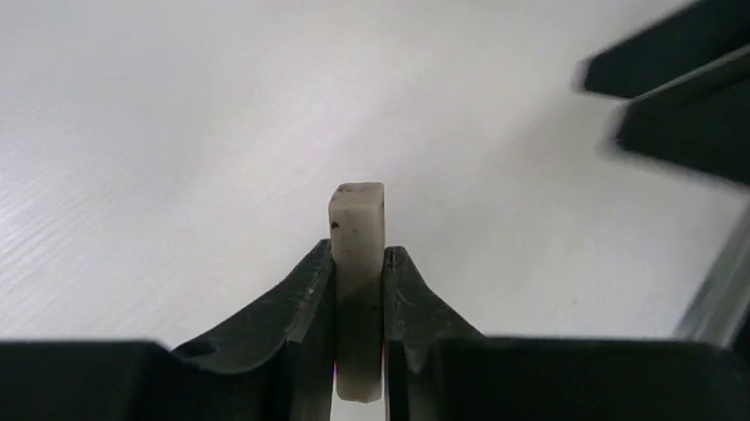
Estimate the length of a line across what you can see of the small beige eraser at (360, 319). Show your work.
True size ≈ 5.4 cm
Endpoints: (355, 183), (364, 401)
Size in the image = √((364 − 355)² + (401 − 183)²) = 218 px
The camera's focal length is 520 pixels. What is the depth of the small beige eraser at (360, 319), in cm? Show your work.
Depth = focal length × true size / size in the image = 520 × 5.4 / 218 = 12.9 cm
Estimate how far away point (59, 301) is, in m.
0.25
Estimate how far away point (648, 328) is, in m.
0.40
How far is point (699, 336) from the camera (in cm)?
42.6
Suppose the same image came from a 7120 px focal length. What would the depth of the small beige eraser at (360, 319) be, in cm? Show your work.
Depth = focal length × true size / size in the image = 7120 × 5.4 / 218 = 176.4 cm
